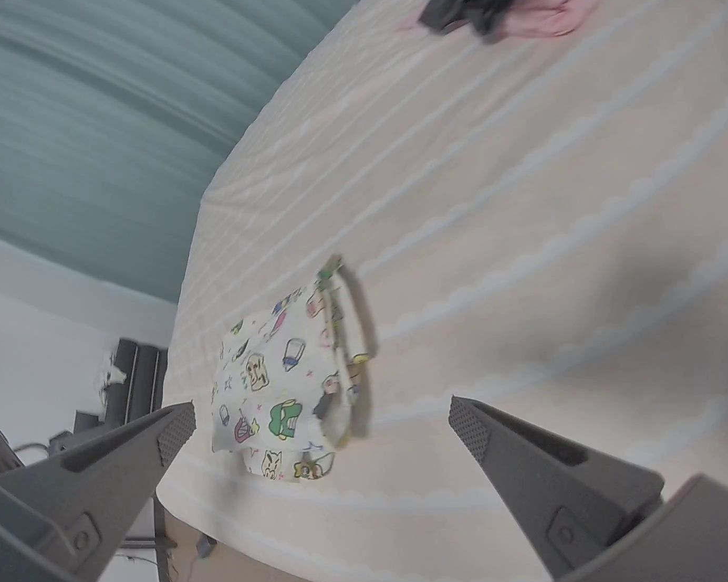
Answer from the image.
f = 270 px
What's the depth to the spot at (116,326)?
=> 1600 millimeters.
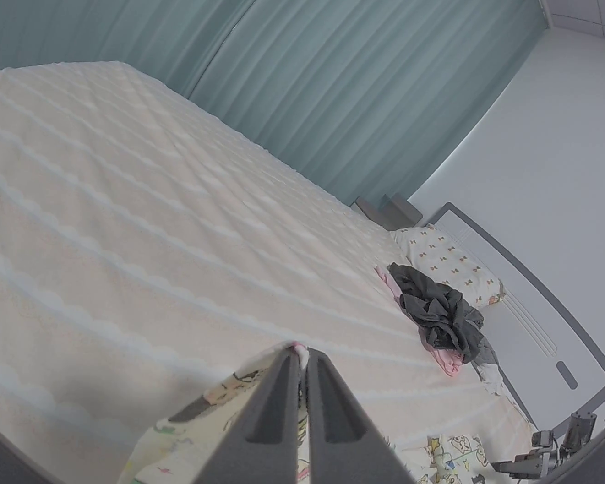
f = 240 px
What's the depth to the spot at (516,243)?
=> 1049 millimeters.
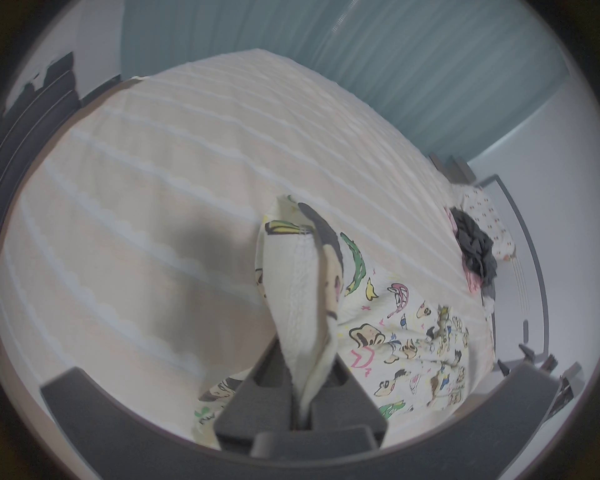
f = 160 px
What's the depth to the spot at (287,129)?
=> 275 millimeters.
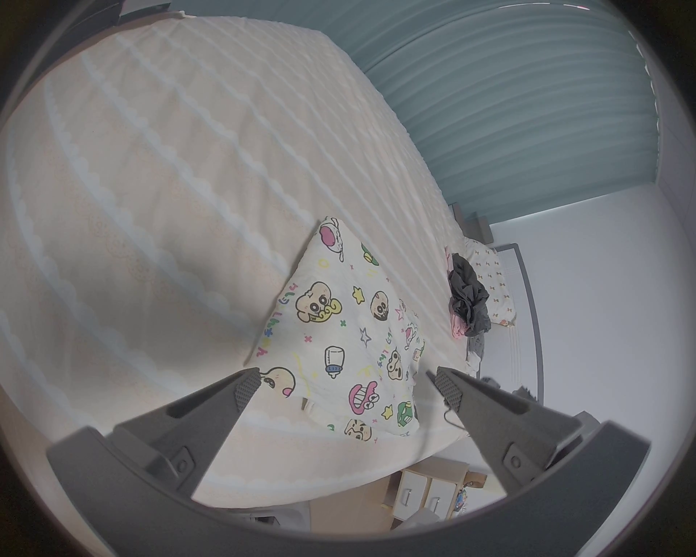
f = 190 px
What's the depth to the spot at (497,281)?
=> 1169 millimeters.
